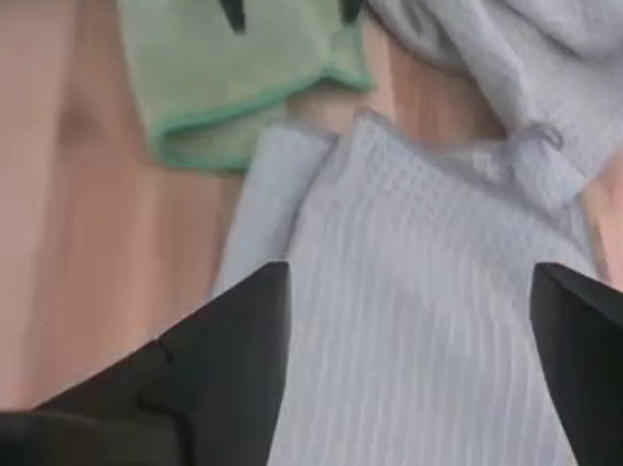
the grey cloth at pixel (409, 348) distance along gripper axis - 158 mm
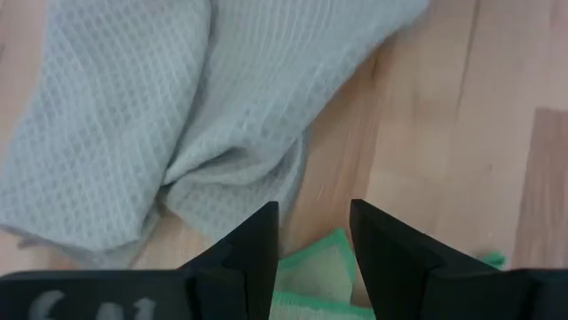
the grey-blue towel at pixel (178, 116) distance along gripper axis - 91 mm
